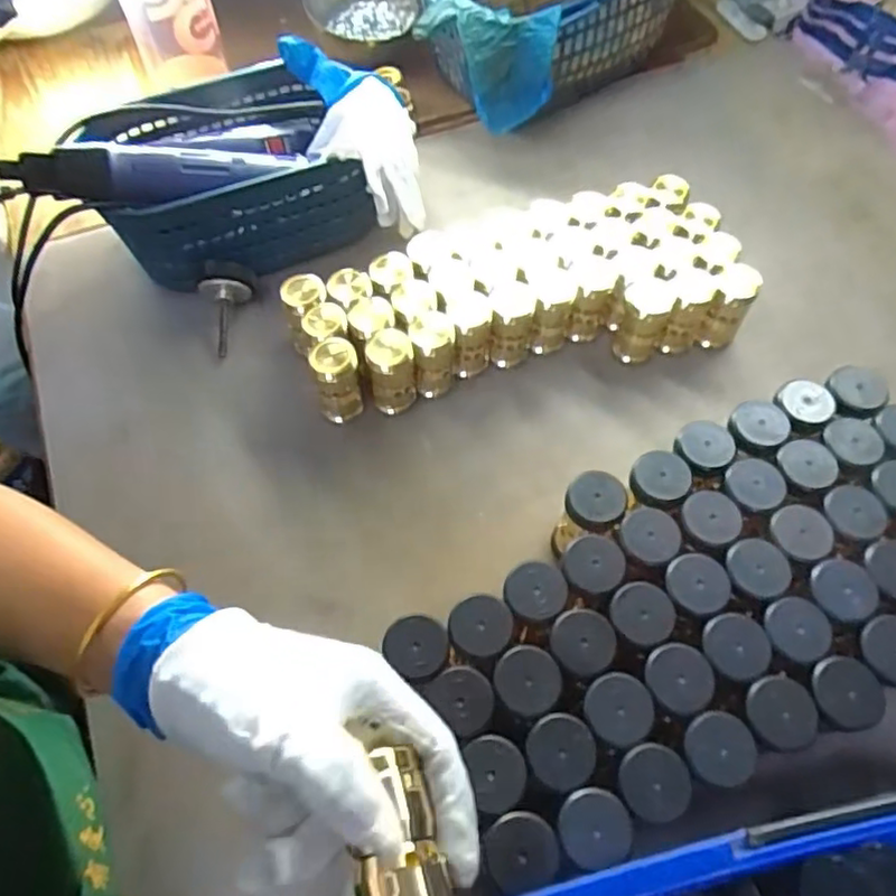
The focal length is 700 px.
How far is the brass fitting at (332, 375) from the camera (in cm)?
49.3
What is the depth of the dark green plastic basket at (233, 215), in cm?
57.7
